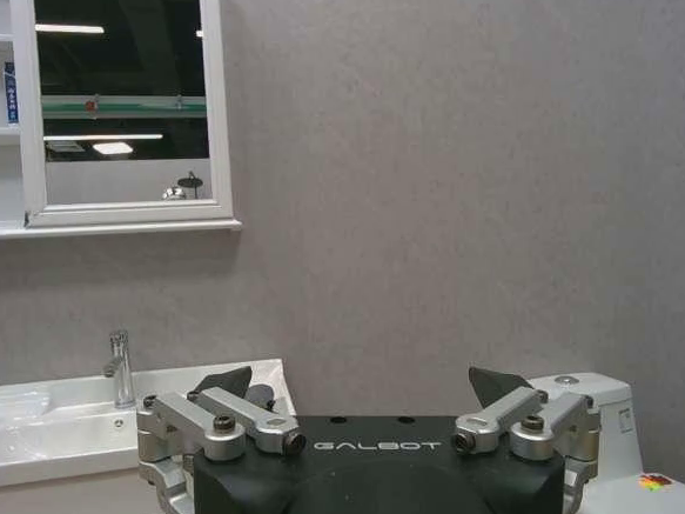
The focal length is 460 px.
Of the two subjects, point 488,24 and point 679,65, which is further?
point 679,65

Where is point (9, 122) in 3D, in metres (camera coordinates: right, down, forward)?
(-0.833, -0.336, 1.138)

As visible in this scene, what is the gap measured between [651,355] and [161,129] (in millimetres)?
1693

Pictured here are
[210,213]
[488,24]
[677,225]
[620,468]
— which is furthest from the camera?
[677,225]

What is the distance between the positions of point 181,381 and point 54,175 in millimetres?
610

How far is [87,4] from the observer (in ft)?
3.715

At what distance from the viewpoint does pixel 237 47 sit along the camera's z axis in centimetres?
129.4

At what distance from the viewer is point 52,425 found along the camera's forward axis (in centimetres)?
106.3

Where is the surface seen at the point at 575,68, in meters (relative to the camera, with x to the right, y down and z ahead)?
(0.760, -0.614, 1.504)

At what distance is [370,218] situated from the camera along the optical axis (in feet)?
4.470

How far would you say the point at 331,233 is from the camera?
1.339 meters

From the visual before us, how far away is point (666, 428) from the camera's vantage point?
60.69 inches

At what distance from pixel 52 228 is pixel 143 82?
0.426 meters

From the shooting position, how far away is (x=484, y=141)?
4.721 feet

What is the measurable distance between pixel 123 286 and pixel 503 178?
116.6 centimetres

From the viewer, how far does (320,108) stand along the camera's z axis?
1339 millimetres

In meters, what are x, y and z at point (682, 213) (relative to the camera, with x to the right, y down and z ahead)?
(1.171, -0.150, 1.574)

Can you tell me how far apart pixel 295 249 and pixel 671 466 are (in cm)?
148.1

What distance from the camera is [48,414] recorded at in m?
1.112

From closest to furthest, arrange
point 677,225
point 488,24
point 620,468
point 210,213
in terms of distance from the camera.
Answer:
1. point 210,213
2. point 620,468
3. point 488,24
4. point 677,225

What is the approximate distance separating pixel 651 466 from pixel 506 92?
1.342 metres

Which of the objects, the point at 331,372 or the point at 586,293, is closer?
the point at 331,372

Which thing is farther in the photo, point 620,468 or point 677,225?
point 677,225
